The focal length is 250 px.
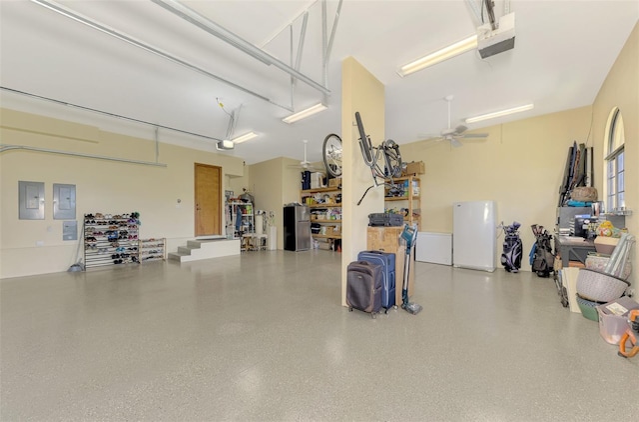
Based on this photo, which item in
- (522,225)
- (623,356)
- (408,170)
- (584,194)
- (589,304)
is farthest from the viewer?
(408,170)

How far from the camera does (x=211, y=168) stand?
27.0 ft

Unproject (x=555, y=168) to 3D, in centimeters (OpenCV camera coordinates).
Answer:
(472, -85, 499)

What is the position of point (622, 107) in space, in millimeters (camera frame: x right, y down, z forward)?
(3762, -1283, 3098)

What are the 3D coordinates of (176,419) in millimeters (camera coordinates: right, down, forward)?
(-860, 1249, 1497)

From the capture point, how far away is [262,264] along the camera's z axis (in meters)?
6.21

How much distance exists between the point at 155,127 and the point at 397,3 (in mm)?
5784

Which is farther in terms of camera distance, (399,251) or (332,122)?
(332,122)

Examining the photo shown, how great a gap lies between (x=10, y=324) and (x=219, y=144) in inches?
153

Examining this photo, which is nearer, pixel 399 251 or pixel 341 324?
pixel 341 324

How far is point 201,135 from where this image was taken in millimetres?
6312

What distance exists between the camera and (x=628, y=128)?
2.89 metres

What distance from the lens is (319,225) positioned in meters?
9.20

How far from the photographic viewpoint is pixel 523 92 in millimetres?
4129

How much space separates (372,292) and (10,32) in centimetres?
502

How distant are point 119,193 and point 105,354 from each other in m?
5.42

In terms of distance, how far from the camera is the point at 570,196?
4.43 metres

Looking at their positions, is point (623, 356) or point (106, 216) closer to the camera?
point (623, 356)

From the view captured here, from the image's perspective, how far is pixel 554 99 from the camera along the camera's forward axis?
14.4 feet

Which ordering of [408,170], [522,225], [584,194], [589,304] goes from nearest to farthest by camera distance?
[589,304] → [584,194] → [522,225] → [408,170]

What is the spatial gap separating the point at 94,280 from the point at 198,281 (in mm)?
1993

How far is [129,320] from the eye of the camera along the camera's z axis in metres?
2.92

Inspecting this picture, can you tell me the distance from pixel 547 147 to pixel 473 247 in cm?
246
